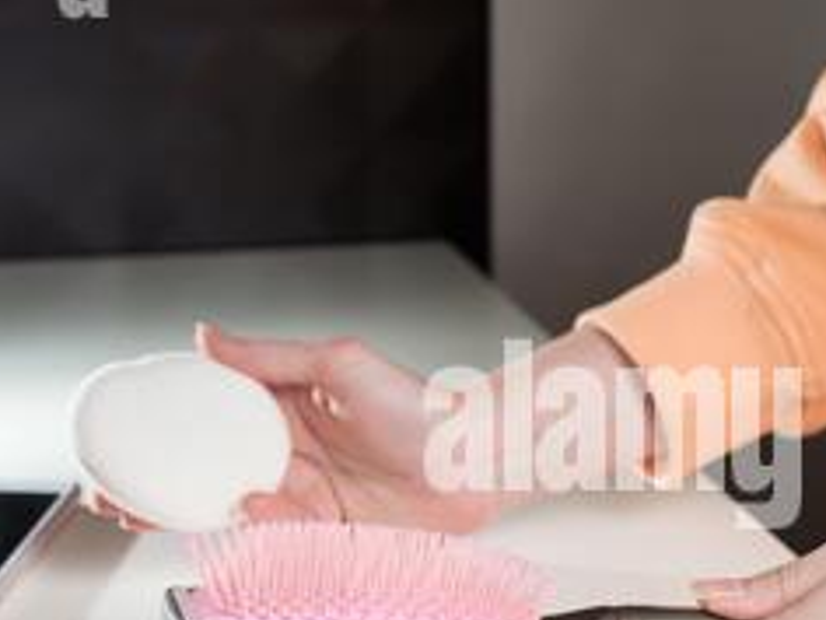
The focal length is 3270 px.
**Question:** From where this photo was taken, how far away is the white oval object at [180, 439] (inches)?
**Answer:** 47.8in

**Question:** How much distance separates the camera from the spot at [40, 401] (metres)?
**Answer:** 1.482m

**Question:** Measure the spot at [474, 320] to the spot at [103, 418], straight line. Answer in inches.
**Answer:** 18.3in

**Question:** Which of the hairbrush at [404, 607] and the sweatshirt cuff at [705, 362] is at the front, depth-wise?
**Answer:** the hairbrush

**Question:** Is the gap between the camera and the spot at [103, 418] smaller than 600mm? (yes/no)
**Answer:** no

